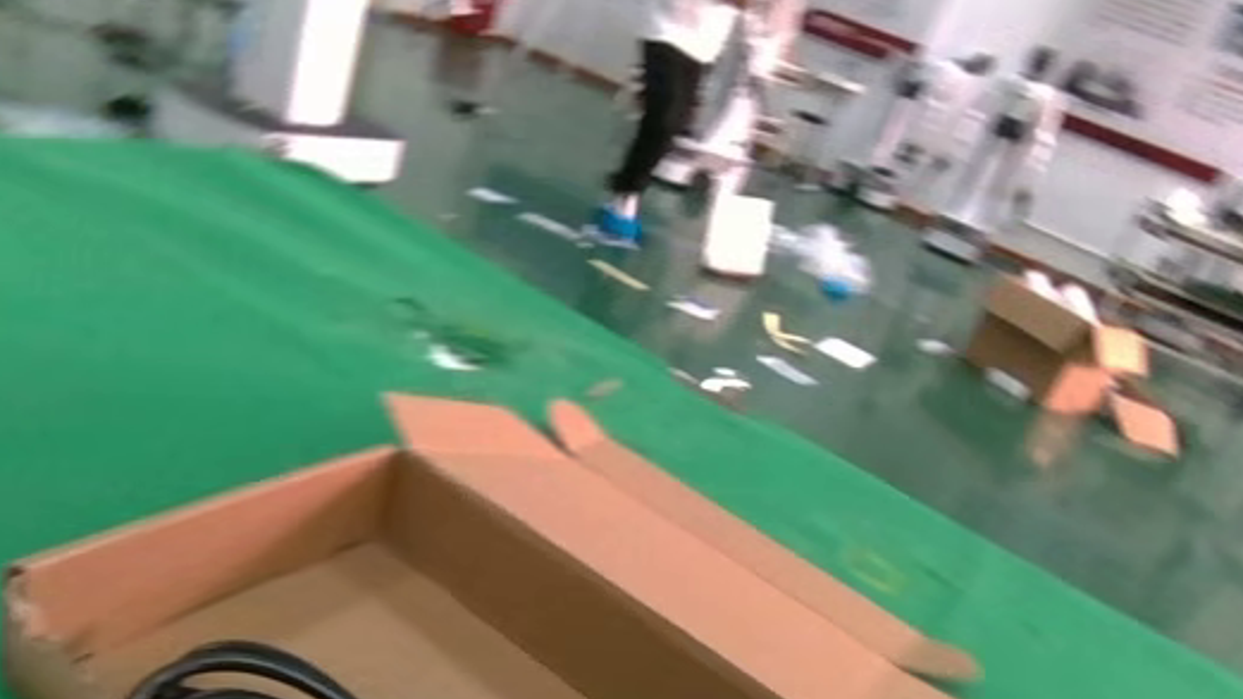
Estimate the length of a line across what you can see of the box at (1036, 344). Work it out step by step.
Physical span ≈ 62.8 cm
Edges: (982, 318), (1113, 381)
Apparent span = √((1113 − 982)² + (381 − 318)²) = 145 px
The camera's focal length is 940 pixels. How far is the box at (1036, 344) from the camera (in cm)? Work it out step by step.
Depth = focal length × physical span / apparent span = 940 × 62.8 / 145 = 407.1 cm
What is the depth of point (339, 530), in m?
0.432
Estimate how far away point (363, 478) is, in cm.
42.7
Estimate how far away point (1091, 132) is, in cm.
611.2
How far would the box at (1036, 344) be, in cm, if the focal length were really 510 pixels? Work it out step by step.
Depth = focal length × physical span / apparent span = 510 × 62.8 / 145 = 220.9 cm
